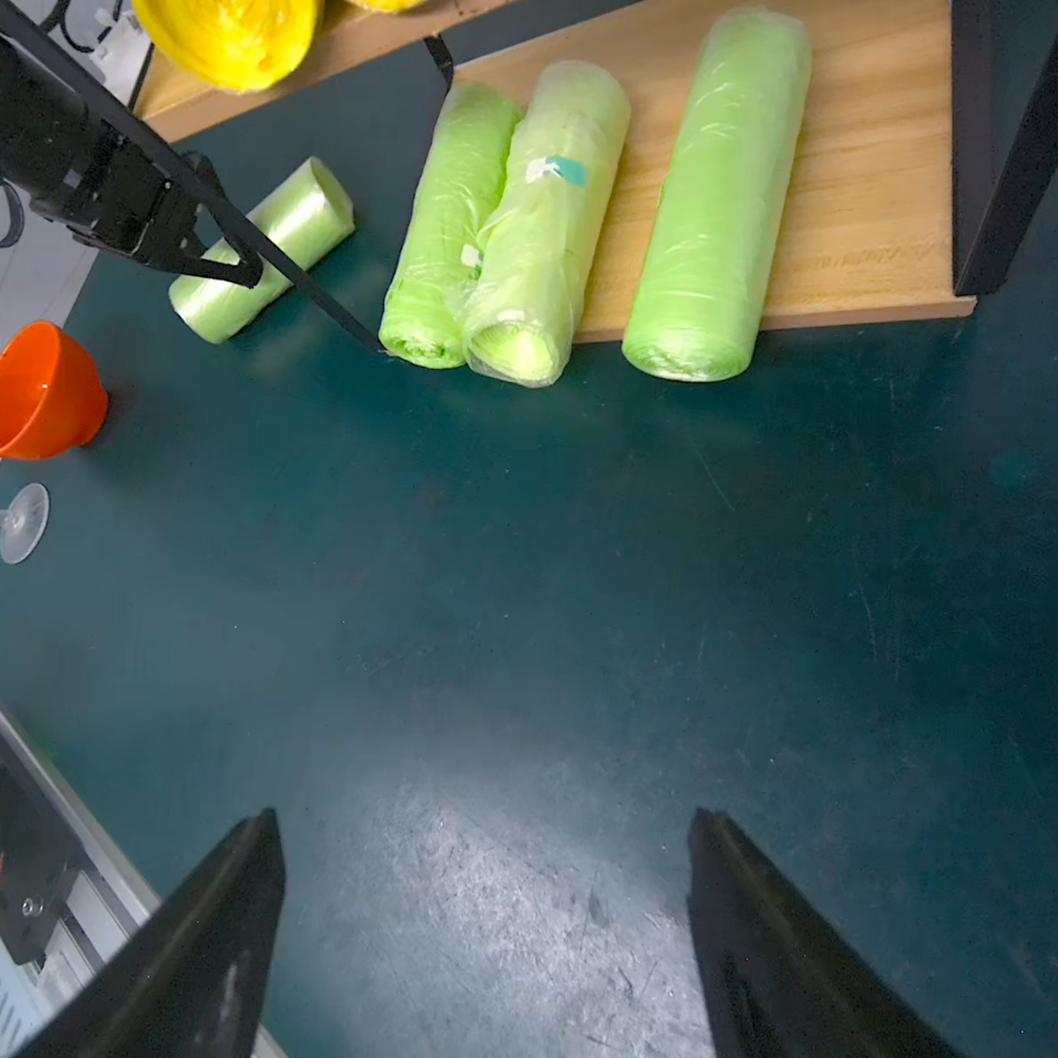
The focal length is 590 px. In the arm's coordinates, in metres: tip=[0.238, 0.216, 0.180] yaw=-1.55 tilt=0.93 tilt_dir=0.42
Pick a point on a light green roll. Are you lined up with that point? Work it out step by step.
Light green roll: at (539, 236)
Where the gripper would land if lowered straight down: (674, 808)
Gap right in the image: about -0.021 m
Gap up in the image: about 0.222 m
Image right, in the arm's axes = (cos(yaw), sin(yaw)) = (cos(-1.55), sin(-1.55)) = (0.021, -1.000)
Image up, in the arm's axes = (-sin(yaw), cos(yaw)) = (1.000, 0.021)
Move = gap right * image right + gap up * image up = -0.021 * (0.021, -1.000) + 0.222 * (1.000, 0.021) = (0.222, 0.026) m
New position = tip + move = (0.238, 0.216) + (0.222, 0.026) = (0.460, 0.242) m
Distance to move = sqrt(0.222^2 + 0.026^2) = 0.224 m
Lined up (within 0.02 m)? 0.224 >= 0.02, so no
